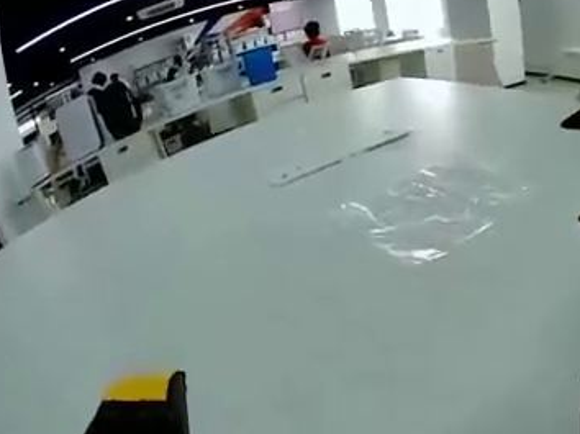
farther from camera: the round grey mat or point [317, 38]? round grey mat not visible
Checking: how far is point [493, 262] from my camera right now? 11.3 in
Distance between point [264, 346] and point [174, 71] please 238.7 in
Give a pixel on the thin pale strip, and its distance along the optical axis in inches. [339, 154], 26.0 in
